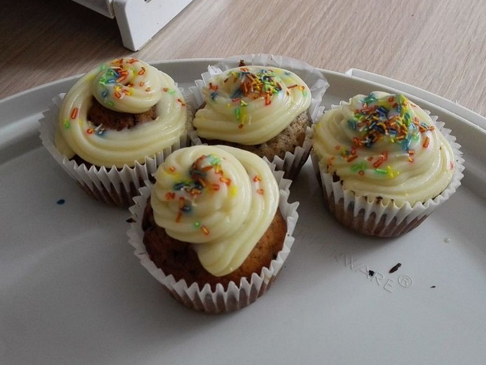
> quick q: the surface at (157,120) farther from cam than the cupcake at (214,227)? Yes or no?
Yes
> Measure the straight-line distance from the surface at (419,70) to the cupcake at (214,227). Tell me briefly.
0.200 meters
> the surface at (419,70) or the white frosting swirl at (384,149) nearer to camera
Tell me briefly.
The white frosting swirl at (384,149) is the nearer one.
